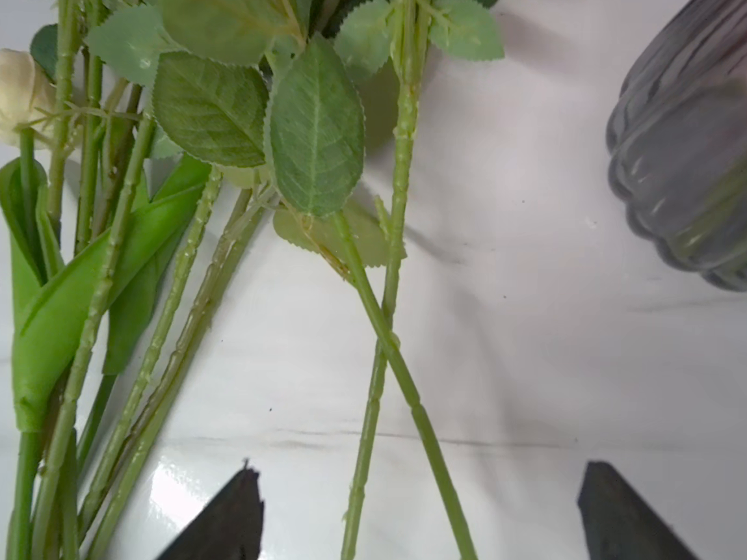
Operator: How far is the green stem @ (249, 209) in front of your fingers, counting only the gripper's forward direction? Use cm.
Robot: Still 10.8 cm.
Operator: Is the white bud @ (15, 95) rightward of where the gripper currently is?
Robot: No.
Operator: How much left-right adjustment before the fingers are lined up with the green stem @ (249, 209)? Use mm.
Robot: Probably 73 mm left.
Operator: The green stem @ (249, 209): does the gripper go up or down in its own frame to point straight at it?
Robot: Go up.
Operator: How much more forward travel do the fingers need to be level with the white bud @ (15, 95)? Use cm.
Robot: Estimated 13.6 cm.
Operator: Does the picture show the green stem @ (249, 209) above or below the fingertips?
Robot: The green stem @ (249, 209) appears above the fingertips in the picture.
